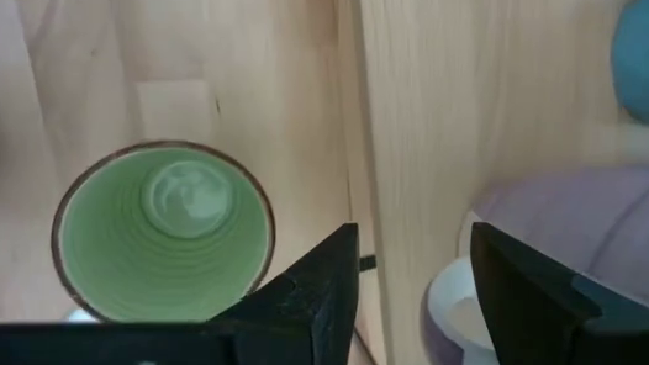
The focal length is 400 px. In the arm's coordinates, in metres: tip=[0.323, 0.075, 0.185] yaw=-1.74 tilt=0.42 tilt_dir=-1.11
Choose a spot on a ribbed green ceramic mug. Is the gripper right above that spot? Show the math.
Ribbed green ceramic mug: at (164, 232)
Going straight down, the gripper lands at: (304, 165)
Offset right in the image ≈ -0.092 m
Offset up in the image ≈ -0.039 m
Image right, in the arm's axes = (cos(yaw), sin(yaw)) = (cos(-1.74), sin(-1.74)) = (-0.168, -0.986)
Image up, in the arm's axes = (-sin(yaw), cos(yaw)) = (0.986, -0.168)
Move = offset right × image right + offset up × image up = -0.092 × (-0.168, -0.986) + (-0.039) × (0.986, -0.168) = (-0.023, 0.097) m
New position = tip + move = (0.323, 0.075) + (-0.023, 0.097) = (0.300, 0.172) m
Distance to move = √((-0.023)² + 0.097²) = 0.100 m
Lined up (within 0.02 m)? 0.100 ≥ 0.02, so no
